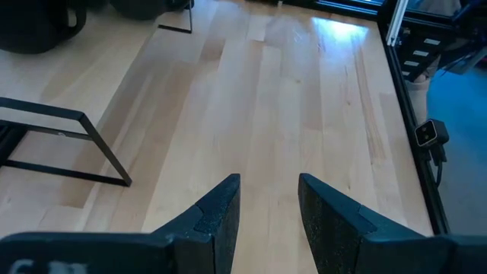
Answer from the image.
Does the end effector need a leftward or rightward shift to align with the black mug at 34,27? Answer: I'd say left.
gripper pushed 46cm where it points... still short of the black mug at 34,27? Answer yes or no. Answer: no
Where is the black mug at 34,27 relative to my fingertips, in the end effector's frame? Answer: Move the gripper 25.5cm to the left, 8.1cm up and 21.2cm forward.
